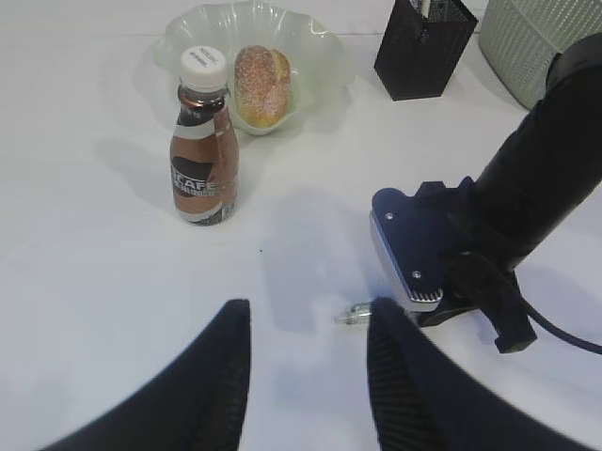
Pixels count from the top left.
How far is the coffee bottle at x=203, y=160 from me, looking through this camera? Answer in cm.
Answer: 36.5 cm
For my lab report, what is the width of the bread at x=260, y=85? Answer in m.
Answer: 0.060 m
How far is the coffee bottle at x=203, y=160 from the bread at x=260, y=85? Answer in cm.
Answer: 15.3 cm
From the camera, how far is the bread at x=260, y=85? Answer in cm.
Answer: 48.3 cm
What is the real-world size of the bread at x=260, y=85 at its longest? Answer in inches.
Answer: 3.6 in
